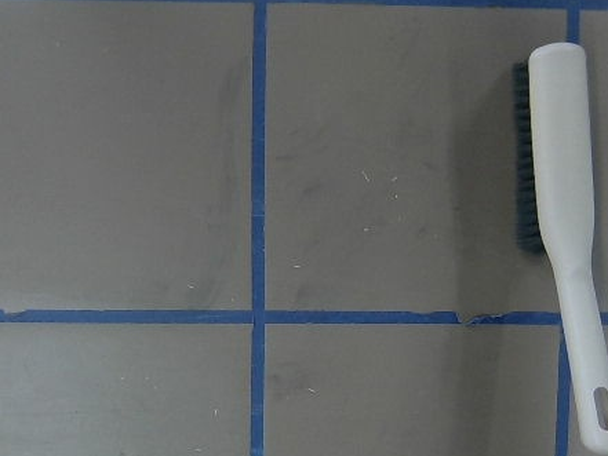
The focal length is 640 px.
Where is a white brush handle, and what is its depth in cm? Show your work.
Position in the image: (559, 76)
Edges: (552, 45), (592, 451)
Span in pixels = √((592 - 552)² + (451 - 45)²) = 408 px
Actual span ≈ 27.0 cm
Distance from the camera = focal length × actual span / span in pixels = 640 × 27.0 / 408 = 42.4 cm
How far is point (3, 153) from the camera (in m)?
0.470
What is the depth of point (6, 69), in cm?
46.6
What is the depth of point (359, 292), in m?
0.486
